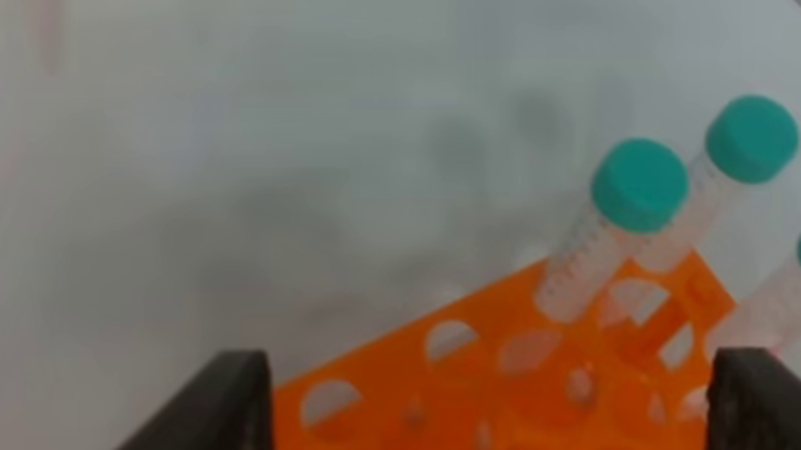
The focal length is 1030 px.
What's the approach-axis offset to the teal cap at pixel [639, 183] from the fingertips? approximately 4.3 inches
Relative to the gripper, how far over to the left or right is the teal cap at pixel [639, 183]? right by 1.6 inches
